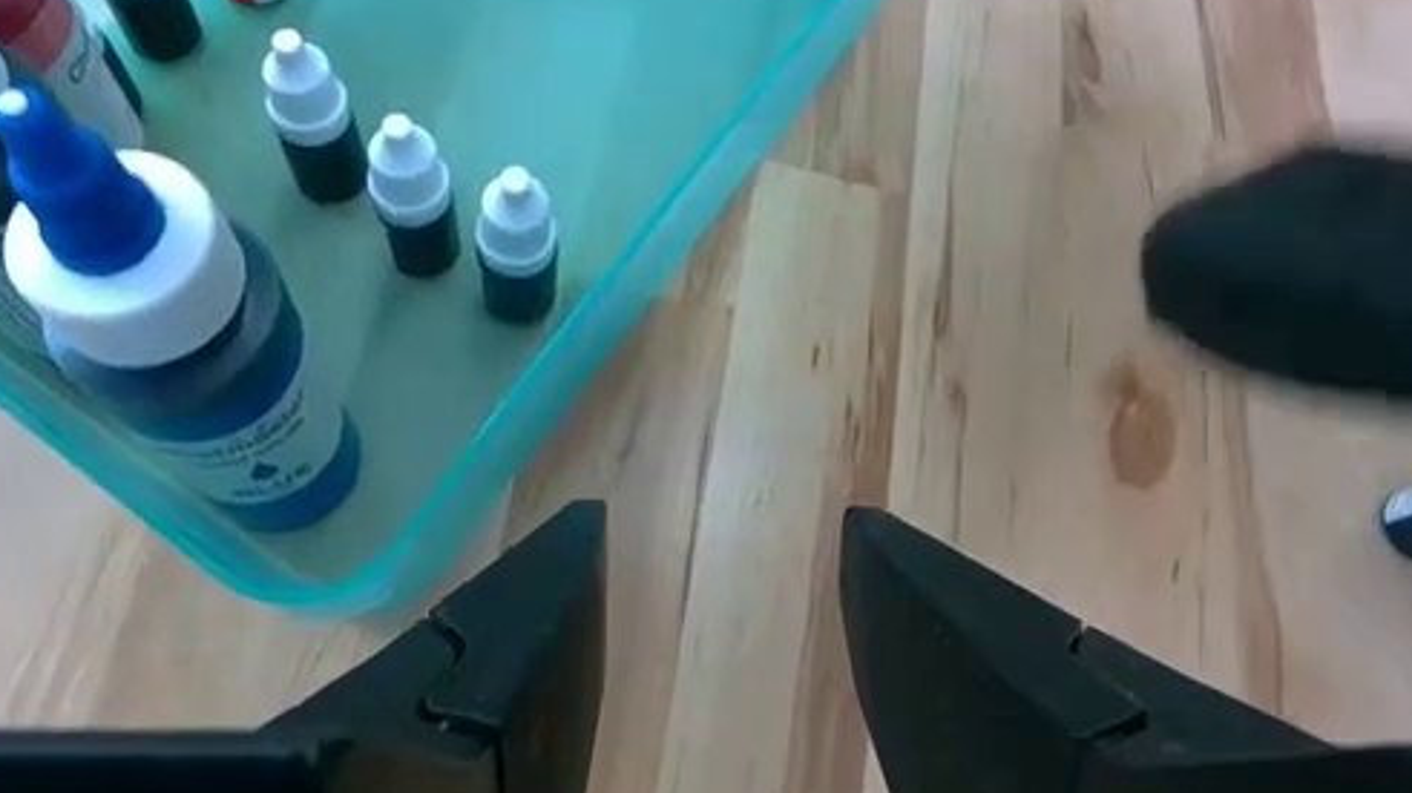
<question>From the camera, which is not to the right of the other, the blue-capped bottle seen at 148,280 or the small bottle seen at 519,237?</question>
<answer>the blue-capped bottle</answer>
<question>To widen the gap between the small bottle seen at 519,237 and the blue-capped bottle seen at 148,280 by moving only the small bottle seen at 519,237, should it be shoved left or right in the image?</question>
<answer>right</answer>
